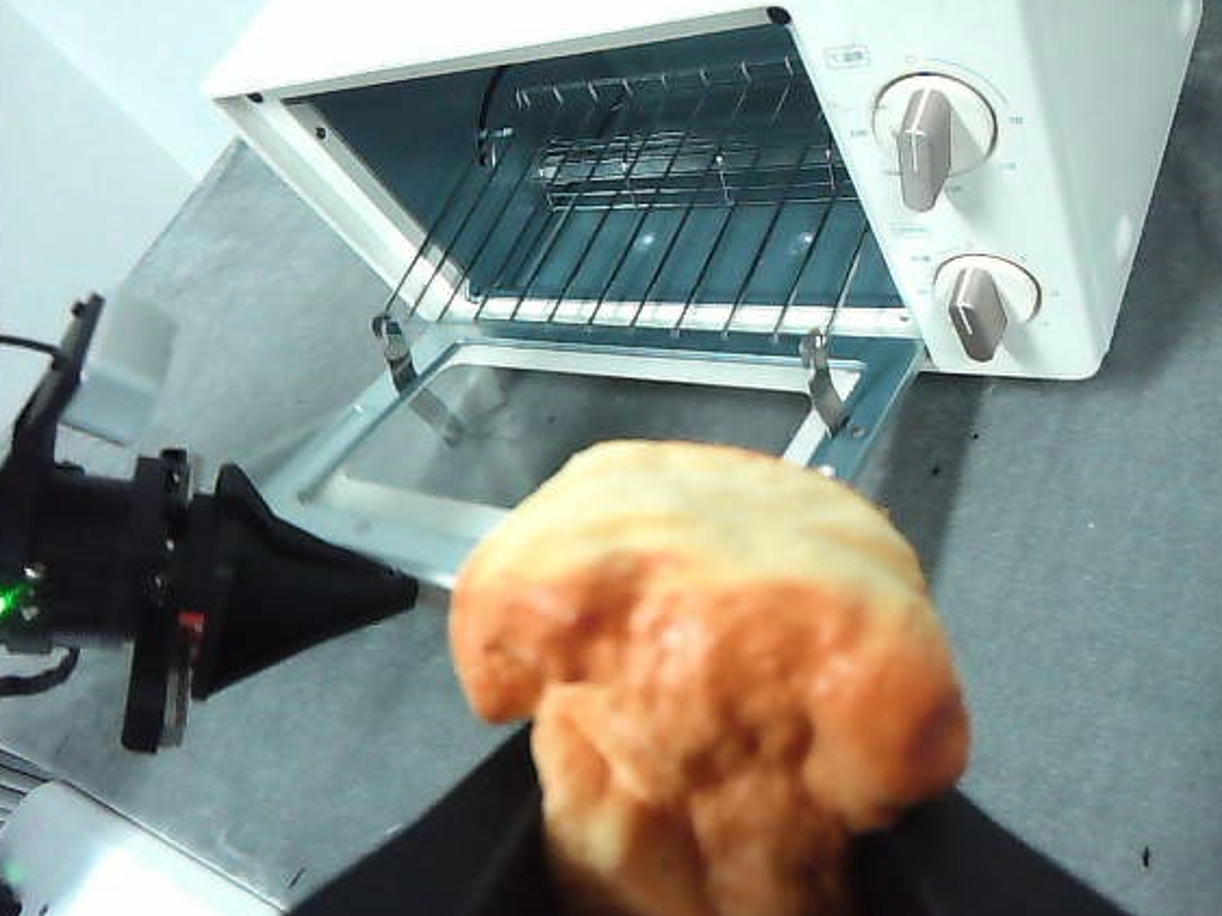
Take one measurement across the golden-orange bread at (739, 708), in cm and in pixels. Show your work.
True size ≈ 3.8 cm
Edges: (539, 785), (942, 631)
Apparent size = √((942 − 539)² + (785 − 631)²) = 431 px
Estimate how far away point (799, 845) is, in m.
0.080
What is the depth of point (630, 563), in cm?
8.3
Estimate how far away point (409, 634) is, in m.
0.486
